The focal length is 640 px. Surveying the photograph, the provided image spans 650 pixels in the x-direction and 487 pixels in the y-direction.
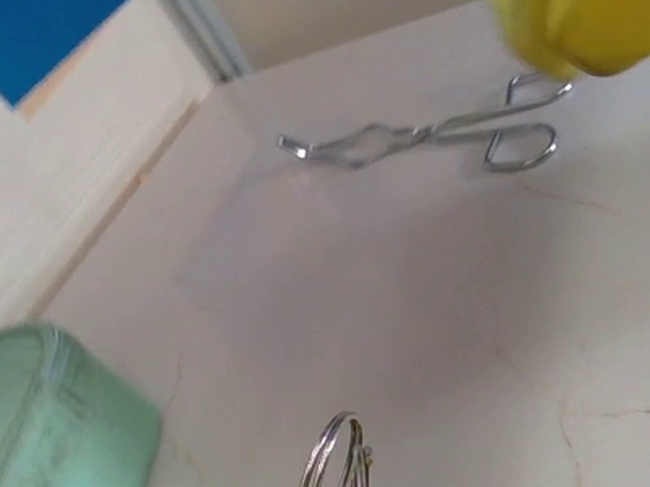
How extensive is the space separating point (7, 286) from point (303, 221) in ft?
1.02

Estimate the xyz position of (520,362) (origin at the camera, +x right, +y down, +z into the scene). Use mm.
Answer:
(92, 56, 292)

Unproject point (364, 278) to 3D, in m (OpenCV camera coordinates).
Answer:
(0.025, 0.022, 0.393)

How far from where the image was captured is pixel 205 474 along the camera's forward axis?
13.34 inches

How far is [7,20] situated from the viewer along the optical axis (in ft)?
2.10

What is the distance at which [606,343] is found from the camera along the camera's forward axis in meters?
0.28

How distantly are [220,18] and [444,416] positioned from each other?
673mm

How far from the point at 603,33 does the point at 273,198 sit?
43.5cm

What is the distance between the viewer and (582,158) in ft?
1.23

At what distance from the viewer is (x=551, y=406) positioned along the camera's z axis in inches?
10.53

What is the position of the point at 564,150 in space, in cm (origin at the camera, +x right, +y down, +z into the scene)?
(14.6, -5.7, 38.8)

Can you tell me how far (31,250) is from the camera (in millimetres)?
626

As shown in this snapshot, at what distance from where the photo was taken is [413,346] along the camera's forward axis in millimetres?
333

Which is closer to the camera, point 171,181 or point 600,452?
point 600,452

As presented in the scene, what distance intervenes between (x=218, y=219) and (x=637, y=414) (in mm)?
377

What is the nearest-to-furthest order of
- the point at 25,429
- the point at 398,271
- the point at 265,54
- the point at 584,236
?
the point at 25,429
the point at 584,236
the point at 398,271
the point at 265,54

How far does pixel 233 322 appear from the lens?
429 mm

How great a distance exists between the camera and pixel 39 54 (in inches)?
26.15

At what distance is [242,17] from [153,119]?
0.574 feet

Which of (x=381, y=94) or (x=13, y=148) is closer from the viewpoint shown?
(x=381, y=94)

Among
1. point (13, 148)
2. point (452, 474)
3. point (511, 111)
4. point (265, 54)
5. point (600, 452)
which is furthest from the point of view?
point (265, 54)

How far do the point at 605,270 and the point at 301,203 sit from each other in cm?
24.8

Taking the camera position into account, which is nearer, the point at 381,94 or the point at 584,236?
the point at 584,236
